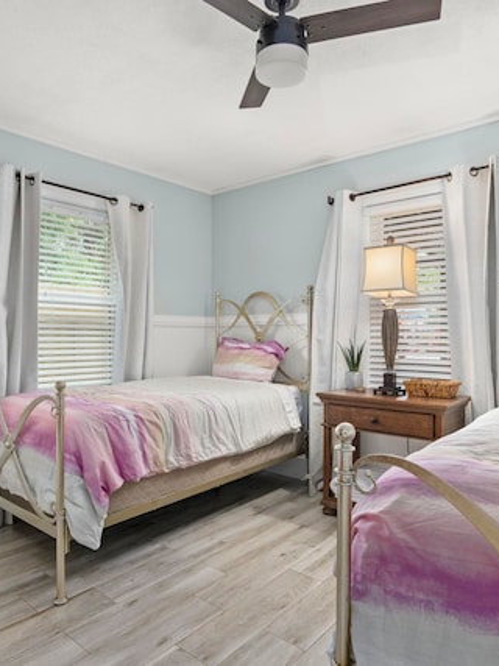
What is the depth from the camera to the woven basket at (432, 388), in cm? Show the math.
Edges: (404, 386), (460, 389)
True size across the view ≈ 34.8 cm
Size in pixels = √((460 − 404)² + (389 − 386)²) = 56 px
Focal length ≈ 490 px
Distance = focal length × true size / size in pixels = 490 × 34.8 / 56 = 304.5 cm
